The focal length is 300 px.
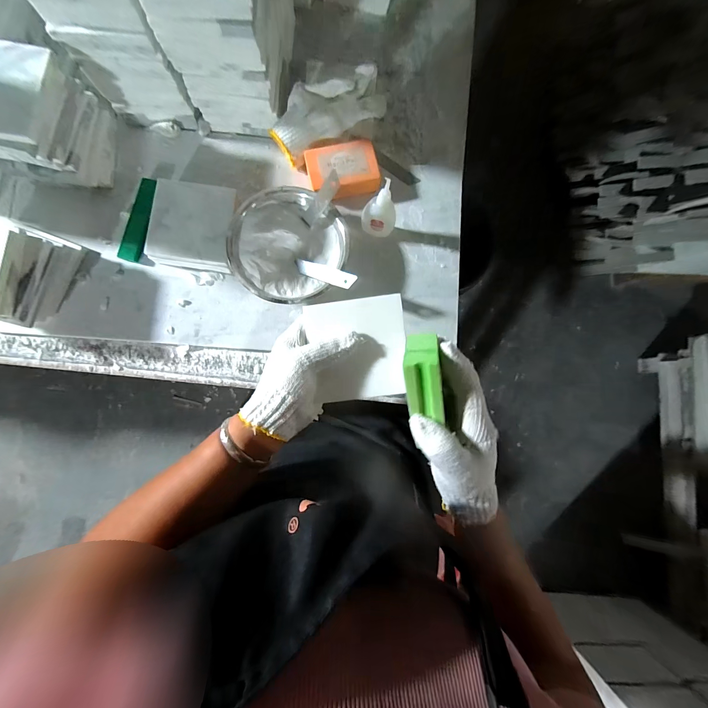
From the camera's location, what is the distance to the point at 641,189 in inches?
39.25

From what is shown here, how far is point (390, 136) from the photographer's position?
1.482ft

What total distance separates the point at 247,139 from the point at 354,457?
1.523ft

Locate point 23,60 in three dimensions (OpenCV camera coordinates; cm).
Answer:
(-33.3, -29.5, 30.6)

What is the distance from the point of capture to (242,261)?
0.38 m

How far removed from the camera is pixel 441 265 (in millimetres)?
433

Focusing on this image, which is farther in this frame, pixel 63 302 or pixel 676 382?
pixel 676 382

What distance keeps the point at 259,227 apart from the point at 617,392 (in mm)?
1519

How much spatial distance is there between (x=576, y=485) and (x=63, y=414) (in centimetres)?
199.9

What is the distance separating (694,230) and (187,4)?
1.36 metres

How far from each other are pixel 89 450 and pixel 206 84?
1286 mm

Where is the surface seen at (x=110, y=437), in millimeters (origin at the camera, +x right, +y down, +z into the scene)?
(-900, 310, 1123)

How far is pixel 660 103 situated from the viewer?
2.979 ft

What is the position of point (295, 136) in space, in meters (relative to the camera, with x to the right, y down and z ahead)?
(-0.077, -0.284, 0.397)

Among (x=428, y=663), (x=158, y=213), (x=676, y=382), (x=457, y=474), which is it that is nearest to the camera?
(x=428, y=663)

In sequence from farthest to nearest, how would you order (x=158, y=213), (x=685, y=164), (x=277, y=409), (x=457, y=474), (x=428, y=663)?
1. (x=685, y=164)
2. (x=158, y=213)
3. (x=277, y=409)
4. (x=457, y=474)
5. (x=428, y=663)

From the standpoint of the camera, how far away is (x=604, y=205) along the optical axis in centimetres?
108.6

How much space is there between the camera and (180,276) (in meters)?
0.41

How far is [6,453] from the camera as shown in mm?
1092

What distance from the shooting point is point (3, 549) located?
1.04 m

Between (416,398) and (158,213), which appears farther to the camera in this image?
(158,213)

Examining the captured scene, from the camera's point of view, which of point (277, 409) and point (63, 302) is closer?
point (277, 409)

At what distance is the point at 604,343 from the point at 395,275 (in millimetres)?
1305
